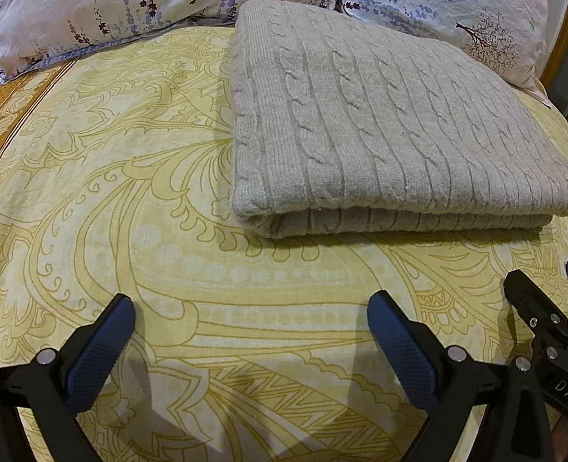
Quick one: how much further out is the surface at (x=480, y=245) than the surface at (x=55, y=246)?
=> Approx. 2.8 cm
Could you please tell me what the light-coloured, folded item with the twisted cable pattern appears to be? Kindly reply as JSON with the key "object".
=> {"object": "folded cable-knit fabric, such as a sweater or blanket"}
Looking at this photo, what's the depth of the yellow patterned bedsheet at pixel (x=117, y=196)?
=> Approx. 13.2 cm
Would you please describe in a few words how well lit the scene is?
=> Fairly bright and evenly lit
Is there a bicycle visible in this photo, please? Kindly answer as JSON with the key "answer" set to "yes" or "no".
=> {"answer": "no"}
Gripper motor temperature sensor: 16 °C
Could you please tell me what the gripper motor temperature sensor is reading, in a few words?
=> 16 °C
